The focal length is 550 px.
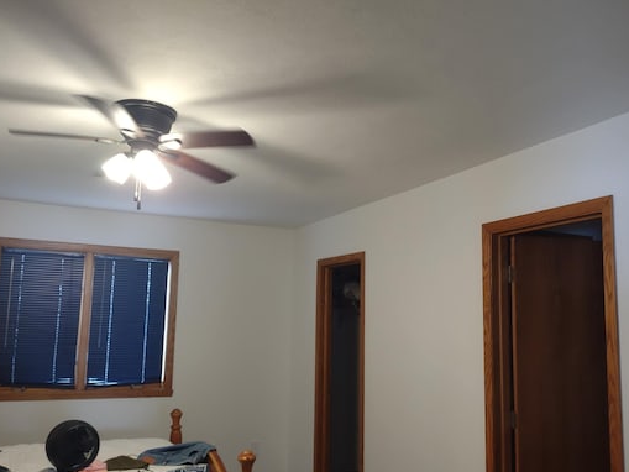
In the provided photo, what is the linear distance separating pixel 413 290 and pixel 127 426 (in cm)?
289

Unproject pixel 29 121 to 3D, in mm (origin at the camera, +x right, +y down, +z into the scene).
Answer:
(-1435, -573, 2745)

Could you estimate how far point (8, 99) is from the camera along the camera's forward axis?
8.12ft

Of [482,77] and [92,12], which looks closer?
[92,12]

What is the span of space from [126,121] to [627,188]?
7.75 ft

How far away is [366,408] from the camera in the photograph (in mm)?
4269

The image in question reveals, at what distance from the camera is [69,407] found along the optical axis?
183 inches

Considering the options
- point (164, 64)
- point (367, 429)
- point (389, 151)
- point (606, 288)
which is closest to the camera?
point (164, 64)

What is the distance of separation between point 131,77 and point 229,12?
2.15 ft

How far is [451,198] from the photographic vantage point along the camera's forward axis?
3.59 m

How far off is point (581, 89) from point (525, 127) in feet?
1.45

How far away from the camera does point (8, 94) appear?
7.94 feet

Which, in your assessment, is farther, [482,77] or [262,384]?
[262,384]

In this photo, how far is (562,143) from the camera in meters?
2.82

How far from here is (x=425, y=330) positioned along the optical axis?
3.71 metres

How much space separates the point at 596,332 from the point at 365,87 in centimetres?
217

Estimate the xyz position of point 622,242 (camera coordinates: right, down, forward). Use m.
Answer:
(1.37, 0.03, 2.46)

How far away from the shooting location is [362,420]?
14.1 ft

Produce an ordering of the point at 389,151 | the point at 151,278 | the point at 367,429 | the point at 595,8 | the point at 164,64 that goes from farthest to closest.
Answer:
the point at 151,278
the point at 367,429
the point at 389,151
the point at 164,64
the point at 595,8

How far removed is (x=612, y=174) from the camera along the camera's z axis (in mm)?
2561

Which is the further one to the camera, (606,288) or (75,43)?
(606,288)

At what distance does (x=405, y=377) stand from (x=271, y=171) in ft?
5.66

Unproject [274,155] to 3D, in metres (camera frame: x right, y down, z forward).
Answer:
(-0.23, -0.47, 3.23)
